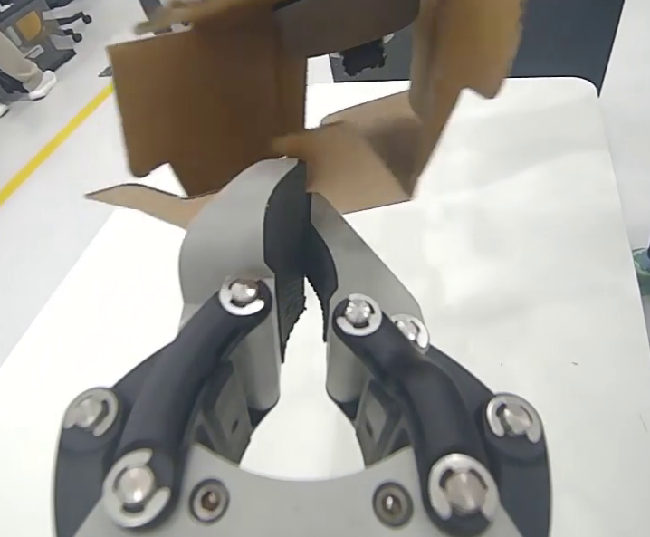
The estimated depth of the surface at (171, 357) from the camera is 8.1 cm.
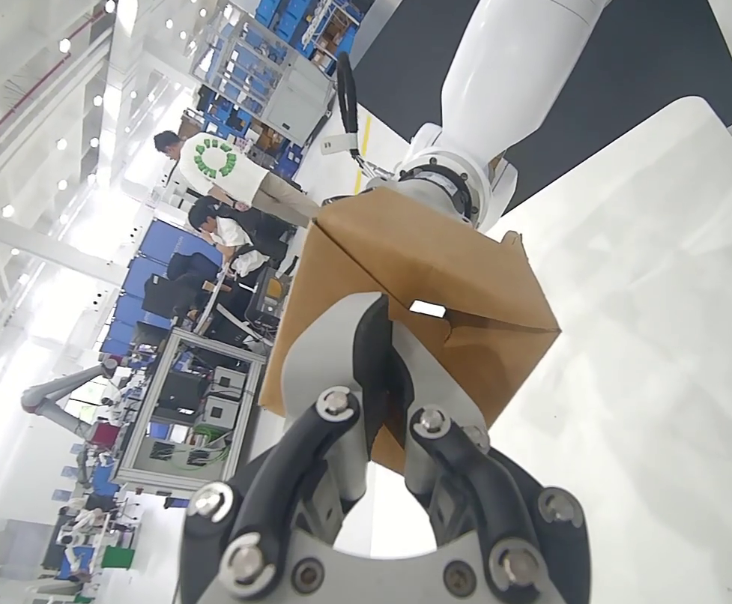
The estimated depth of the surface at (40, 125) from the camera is 624.7 cm.
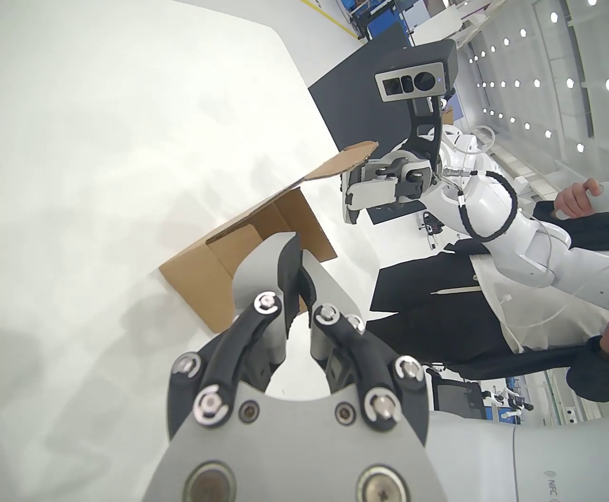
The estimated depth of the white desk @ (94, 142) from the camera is 17.3 cm.
